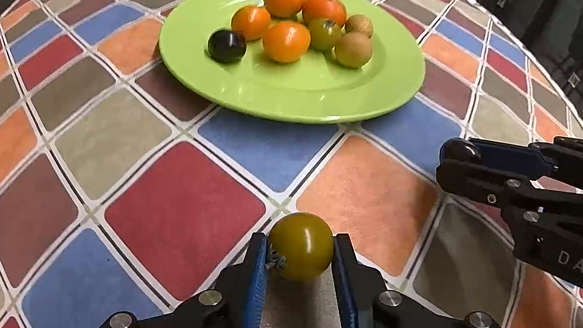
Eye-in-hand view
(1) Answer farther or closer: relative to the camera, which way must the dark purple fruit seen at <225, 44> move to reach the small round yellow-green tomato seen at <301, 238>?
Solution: Closer.
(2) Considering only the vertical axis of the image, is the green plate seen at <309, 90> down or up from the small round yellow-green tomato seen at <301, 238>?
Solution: Up.
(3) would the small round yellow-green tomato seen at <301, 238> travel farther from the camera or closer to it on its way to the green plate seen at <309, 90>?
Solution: Farther.
